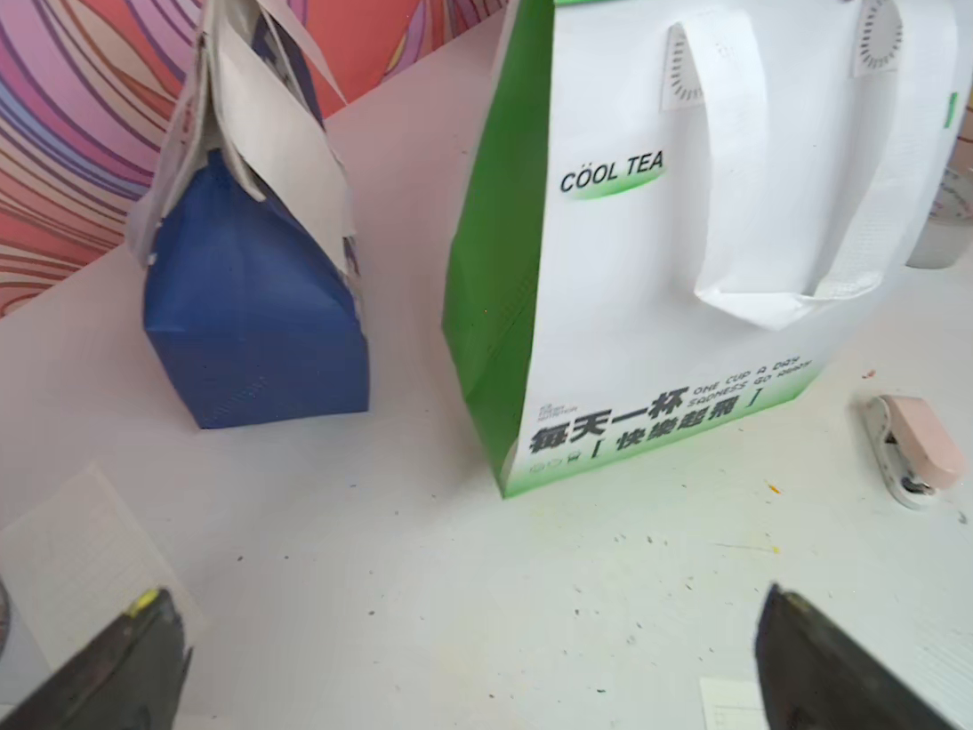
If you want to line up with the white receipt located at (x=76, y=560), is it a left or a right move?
My answer: left.
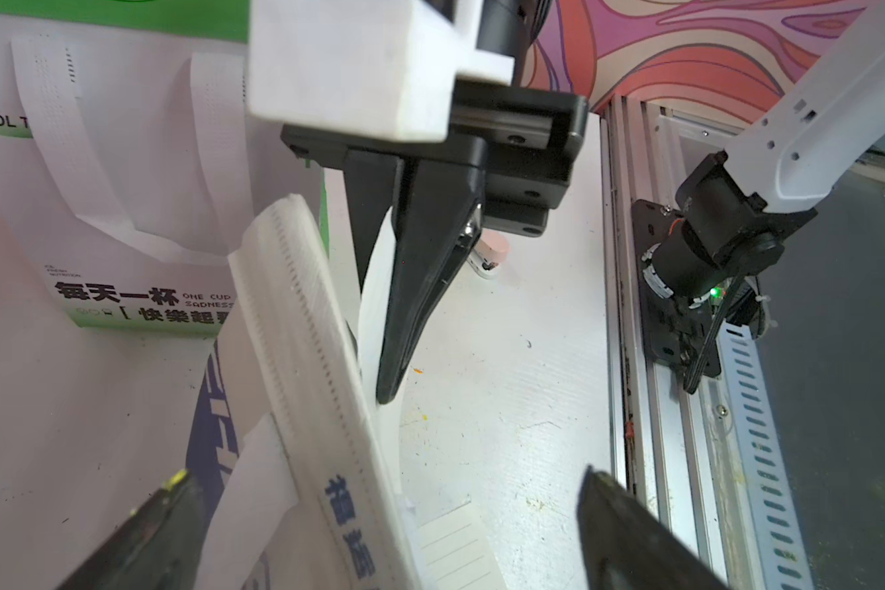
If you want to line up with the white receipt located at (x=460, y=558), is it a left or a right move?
My answer: right.
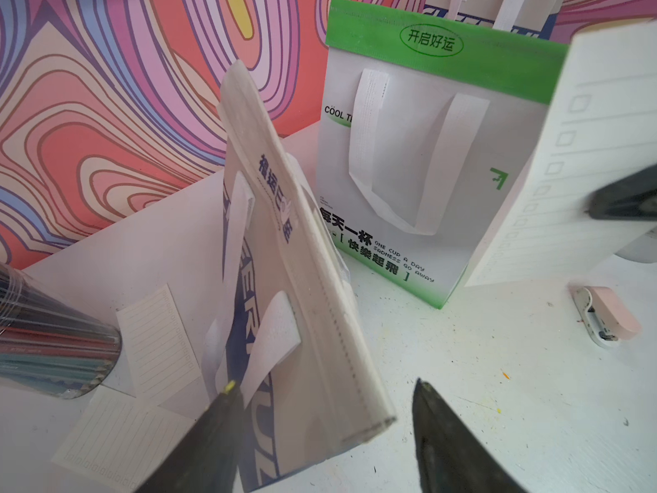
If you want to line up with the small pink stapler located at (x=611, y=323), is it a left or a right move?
My answer: right.
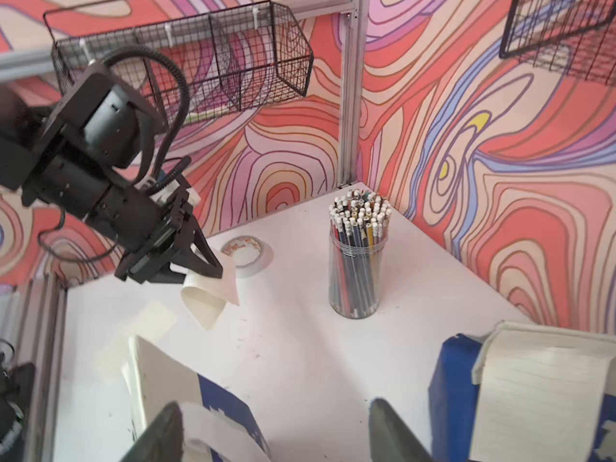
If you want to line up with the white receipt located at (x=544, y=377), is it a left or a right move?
My answer: right.
